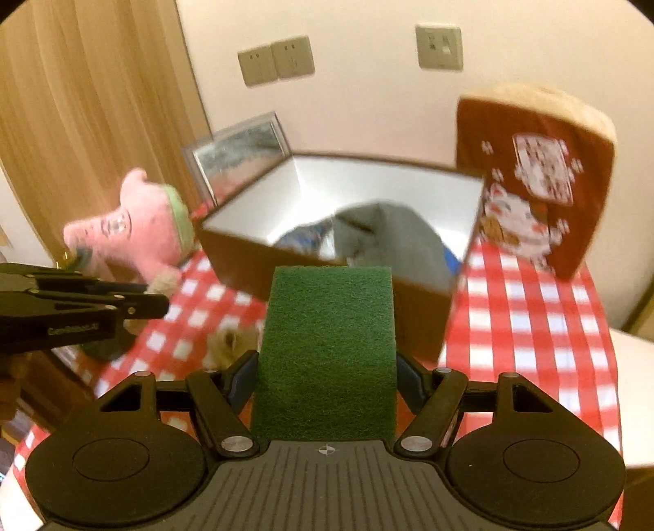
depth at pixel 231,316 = 413mm
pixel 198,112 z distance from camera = 620mm
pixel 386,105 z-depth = 529mm
